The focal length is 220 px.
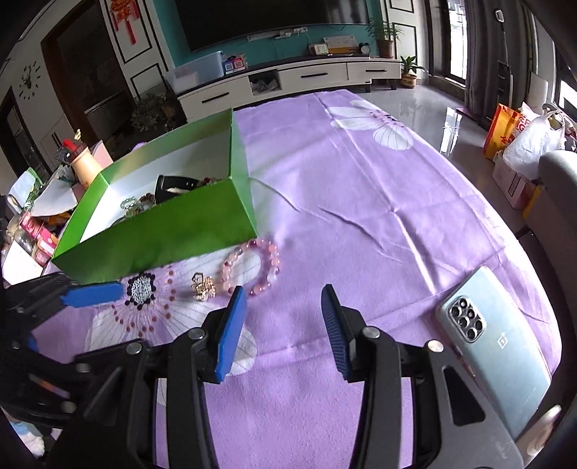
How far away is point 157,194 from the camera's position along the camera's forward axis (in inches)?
8.15

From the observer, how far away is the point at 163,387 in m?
0.131

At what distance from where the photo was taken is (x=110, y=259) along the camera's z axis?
18.8 centimetres

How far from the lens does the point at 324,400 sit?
115 millimetres

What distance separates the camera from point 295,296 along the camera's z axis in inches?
6.65

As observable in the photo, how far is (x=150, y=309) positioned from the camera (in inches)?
7.21

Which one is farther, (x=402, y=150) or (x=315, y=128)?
(x=315, y=128)

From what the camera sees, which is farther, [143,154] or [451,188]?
[143,154]

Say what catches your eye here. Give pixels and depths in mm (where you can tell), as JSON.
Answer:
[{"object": "cloth", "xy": [361, 180], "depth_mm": 240}, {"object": "bracelet", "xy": [252, 269]}, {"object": "phone", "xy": [501, 346]}, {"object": "box", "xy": [162, 231], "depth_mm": 178}, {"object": "gold charm", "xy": [203, 287], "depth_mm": 180}]

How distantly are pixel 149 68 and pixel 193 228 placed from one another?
2216 mm

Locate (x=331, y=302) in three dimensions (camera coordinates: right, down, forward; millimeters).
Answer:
(22, 32, 100)

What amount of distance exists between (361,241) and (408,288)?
0.059m

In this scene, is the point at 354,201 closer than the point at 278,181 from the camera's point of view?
Yes

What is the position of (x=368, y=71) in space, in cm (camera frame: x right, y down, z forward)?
(75.6, -147.6, 149.3)

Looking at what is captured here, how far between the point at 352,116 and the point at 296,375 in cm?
40.7

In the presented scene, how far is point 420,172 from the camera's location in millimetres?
232

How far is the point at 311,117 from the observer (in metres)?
0.384

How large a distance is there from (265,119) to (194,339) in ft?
1.444
